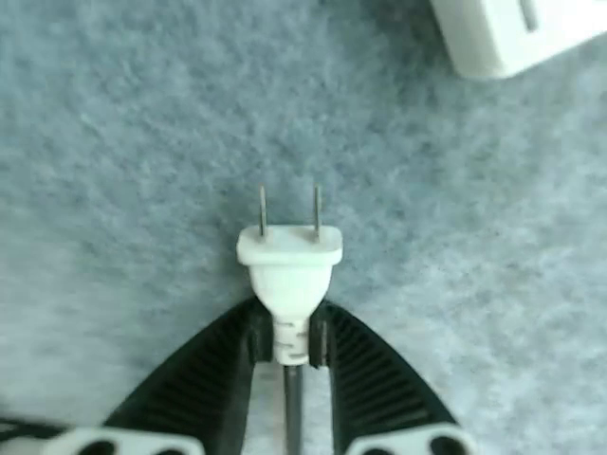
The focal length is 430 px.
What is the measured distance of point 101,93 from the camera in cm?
10.1

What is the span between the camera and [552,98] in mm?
104

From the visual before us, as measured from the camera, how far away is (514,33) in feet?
0.288

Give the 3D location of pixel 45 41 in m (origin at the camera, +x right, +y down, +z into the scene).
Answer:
(-0.061, -0.042, 0.096)

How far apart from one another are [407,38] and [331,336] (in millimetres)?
74

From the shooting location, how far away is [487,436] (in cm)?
14.6

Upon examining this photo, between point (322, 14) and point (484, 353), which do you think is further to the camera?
point (484, 353)

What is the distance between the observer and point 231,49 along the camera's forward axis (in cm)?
9.8

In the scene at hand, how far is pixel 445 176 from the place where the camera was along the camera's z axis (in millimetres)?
111

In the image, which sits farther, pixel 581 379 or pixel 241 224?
pixel 581 379

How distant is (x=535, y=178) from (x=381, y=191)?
0.040m

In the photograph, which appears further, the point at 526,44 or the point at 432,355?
the point at 432,355

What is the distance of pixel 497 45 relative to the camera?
8.9 cm

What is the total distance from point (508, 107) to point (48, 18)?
108 mm

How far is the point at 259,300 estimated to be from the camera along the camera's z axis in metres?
0.117

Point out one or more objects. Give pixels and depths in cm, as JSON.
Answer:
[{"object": "white two-prong plug", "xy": [289, 257], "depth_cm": 10.1}, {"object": "white outlet socket", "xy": [503, 32], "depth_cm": 8.8}]

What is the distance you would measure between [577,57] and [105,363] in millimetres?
151

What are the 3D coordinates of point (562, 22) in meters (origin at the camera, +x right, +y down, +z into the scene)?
(0.051, -0.042, 0.087)
